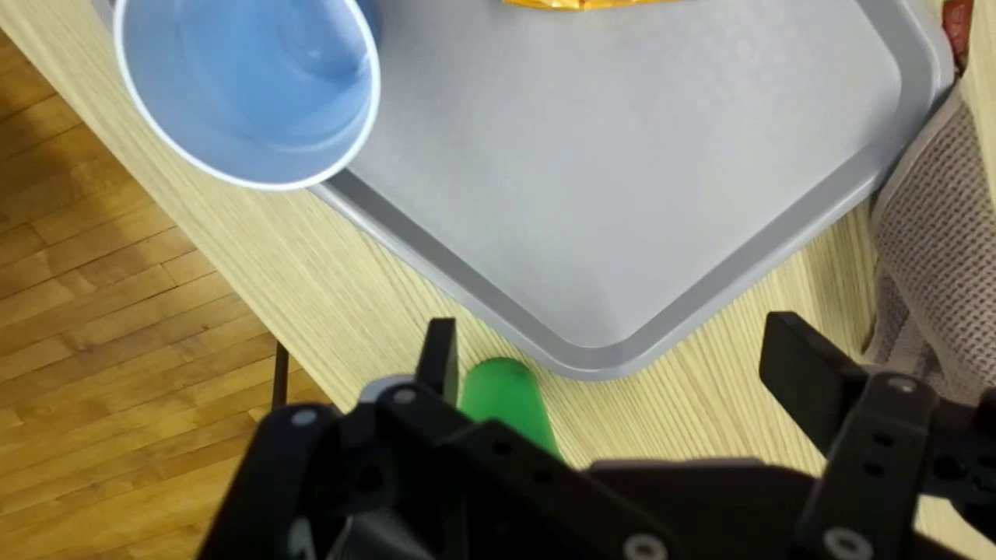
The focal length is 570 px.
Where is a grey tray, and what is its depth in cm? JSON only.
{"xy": [623, 179], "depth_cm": 35.7}
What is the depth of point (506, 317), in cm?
39.0
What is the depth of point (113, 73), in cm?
31.9
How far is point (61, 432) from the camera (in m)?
1.409
